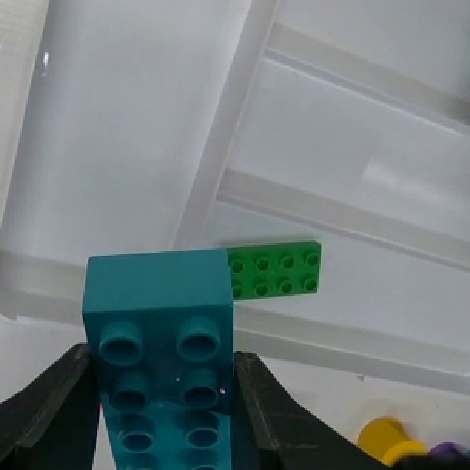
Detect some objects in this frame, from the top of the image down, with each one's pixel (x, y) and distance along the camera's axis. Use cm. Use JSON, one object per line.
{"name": "green toy brick", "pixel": [279, 270], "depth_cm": 36.6}
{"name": "purple toy", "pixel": [446, 449], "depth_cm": 47.3}

